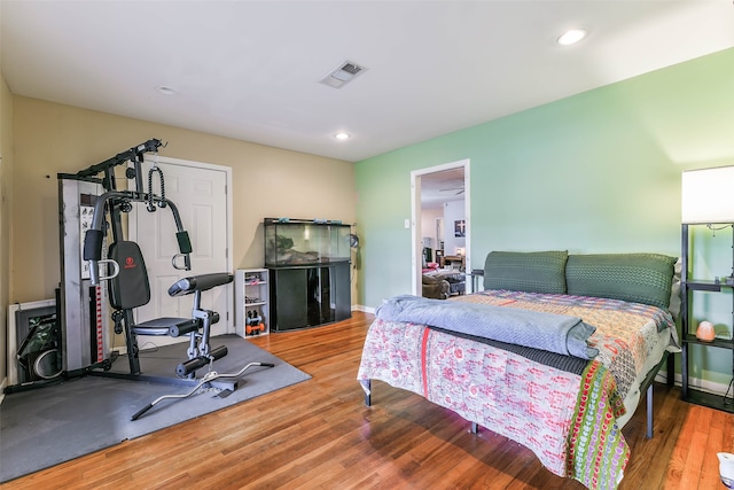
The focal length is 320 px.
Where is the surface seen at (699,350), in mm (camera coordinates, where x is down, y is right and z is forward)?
(828, 2604, 2475)

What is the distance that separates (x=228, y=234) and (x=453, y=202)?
7.68m

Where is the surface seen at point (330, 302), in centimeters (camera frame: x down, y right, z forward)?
(86, -54, 471)

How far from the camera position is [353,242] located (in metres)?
5.34

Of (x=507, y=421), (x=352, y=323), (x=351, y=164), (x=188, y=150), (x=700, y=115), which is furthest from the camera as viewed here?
(x=351, y=164)

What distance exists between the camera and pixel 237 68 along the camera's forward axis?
2521 millimetres

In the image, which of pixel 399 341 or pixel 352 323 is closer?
pixel 399 341

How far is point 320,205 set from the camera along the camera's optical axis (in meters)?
5.18

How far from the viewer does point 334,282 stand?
15.7 feet

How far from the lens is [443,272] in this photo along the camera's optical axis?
6590mm

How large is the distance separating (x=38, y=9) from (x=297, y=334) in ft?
11.8

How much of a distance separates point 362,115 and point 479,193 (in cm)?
167

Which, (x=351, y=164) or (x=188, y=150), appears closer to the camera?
(x=188, y=150)

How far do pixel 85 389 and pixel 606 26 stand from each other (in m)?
4.68

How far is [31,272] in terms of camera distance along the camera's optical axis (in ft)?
9.66

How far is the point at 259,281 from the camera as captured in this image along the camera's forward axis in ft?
14.2

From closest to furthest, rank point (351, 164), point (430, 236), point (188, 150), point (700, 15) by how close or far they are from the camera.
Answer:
point (700, 15) < point (188, 150) < point (351, 164) < point (430, 236)

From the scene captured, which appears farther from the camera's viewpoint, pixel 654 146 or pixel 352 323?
pixel 352 323

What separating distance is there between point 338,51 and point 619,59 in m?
2.16

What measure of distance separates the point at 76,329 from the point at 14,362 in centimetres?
42

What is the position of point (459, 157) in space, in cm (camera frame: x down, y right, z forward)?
(-112, 118, 404)

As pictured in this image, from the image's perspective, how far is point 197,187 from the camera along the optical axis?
13.0 ft

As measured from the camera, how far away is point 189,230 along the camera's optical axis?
390 centimetres
